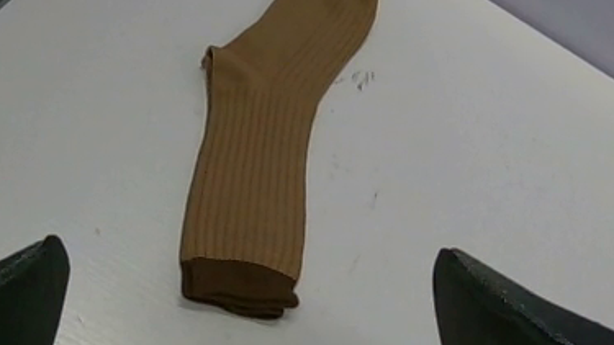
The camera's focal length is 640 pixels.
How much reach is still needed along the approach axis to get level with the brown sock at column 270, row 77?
28.3 cm.
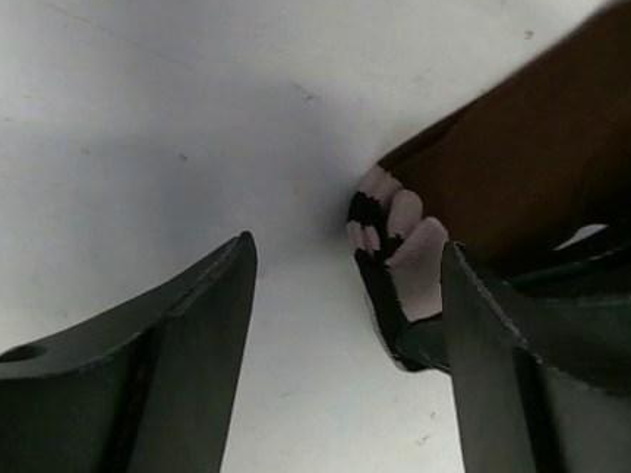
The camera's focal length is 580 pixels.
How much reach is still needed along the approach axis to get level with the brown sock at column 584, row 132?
6.6 cm.
